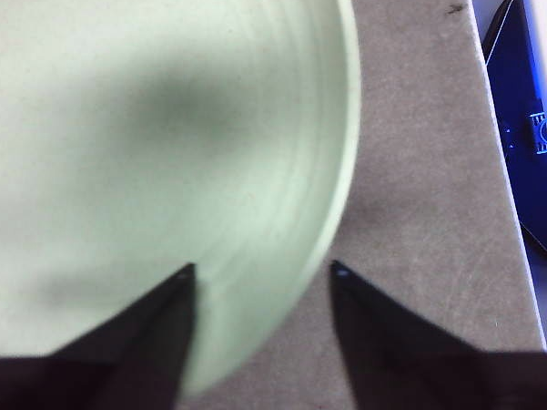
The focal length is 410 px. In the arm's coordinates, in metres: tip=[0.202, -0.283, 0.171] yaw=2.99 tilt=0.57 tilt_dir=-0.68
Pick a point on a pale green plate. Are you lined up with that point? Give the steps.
Pale green plate: at (163, 118)
Where the gripper would land: (289, 261)
Gap right in the image ~ -0.054 m
Gap up in the image ~ 0.054 m
Image right, in the arm's axes = (cos(yaw), sin(yaw)) = (cos(2.99), sin(2.99)) = (-0.989, 0.151)
Image up, in the arm's axes = (-sin(yaw), cos(yaw)) = (-0.151, -0.989)
Move = gap right * image right + gap up * image up = -0.054 * (-0.989, 0.151) + 0.054 * (-0.151, -0.989) = (0.045, -0.062) m
Goal = tip + move = (0.202, -0.283) + (0.045, -0.062) = (0.247, -0.345) m
Distance to move = sqrt(0.045**2 + (-0.062)**2) = 0.077 m
Lined up (within 0.02 m)? 0.077 >= 0.02, so no
